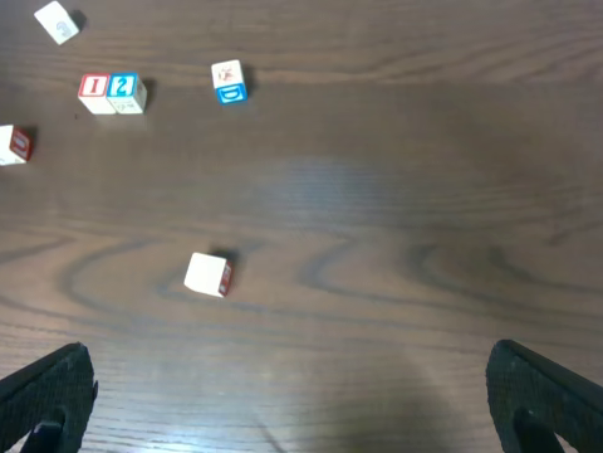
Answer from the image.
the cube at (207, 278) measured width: 4 centimetres
